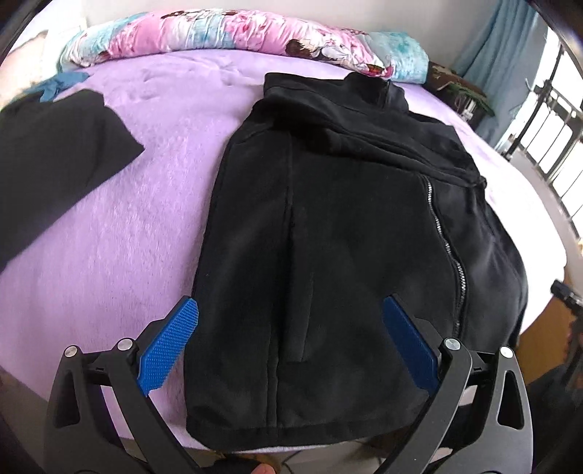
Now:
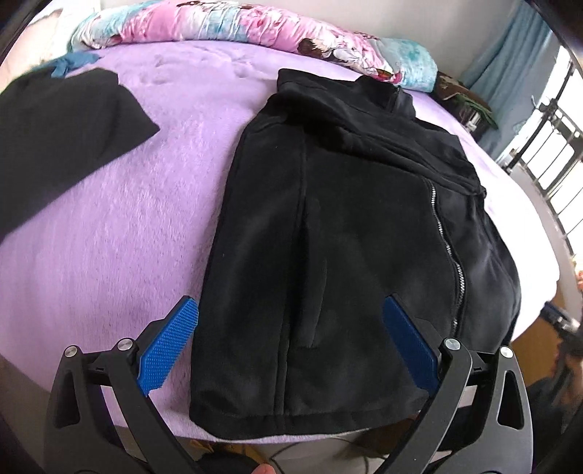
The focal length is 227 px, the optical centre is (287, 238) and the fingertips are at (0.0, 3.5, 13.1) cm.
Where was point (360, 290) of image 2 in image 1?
[351, 299]
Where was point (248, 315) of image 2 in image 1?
[235, 333]
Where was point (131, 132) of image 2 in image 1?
[117, 154]
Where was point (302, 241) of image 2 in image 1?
[289, 253]
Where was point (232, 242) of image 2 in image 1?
[217, 260]
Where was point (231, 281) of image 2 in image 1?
[216, 300]
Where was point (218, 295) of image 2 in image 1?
[204, 316]
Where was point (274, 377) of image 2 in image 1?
[265, 390]
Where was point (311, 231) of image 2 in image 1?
[298, 242]
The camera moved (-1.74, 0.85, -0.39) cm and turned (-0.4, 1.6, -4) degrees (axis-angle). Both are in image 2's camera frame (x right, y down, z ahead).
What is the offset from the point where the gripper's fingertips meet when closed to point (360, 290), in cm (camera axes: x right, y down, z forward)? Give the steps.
In image 1: (351, 299)
Lens distortion: small
With the camera's turn undone = (351, 299) rotated by (0.4, -1.6, 4) degrees = (340, 301)
Parallax in x = 340 - 360 = -20 px
Pixels from centre = 340 - 287 = 53 px
Depth = (focal length * move right - pixels from centre * move ahead) / parallax = (227 * (-1.74) - 53 * (-0.39)) / (-20) = (-394.98 - (-20.67)) / (-20) = -374.31 / (-20) = 18.7 cm
Right of the camera: about 6.4 cm
Down from the camera: about 4.5 cm
From the fingertips = (right, down, depth) - fingertips = (6.4, 4.5, 18.7) - (0.0, 3.5, 13.1) = (6.4, 1.0, 5.6) cm
Between the fingers? no
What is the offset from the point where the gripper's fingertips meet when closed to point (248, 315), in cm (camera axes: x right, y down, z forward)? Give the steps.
In image 1: (235, 333)
Lens distortion: too large to triangulate
Depth: about 14.8 cm
Right of the camera: about -2.7 cm
Down from the camera: about 5.3 cm
From the fingertips = (right, down, depth) - fingertips = (-2.7, 5.3, 14.8) - (0.0, 3.5, 13.1) = (-2.7, 1.8, 1.7) cm
Between the fingers? no
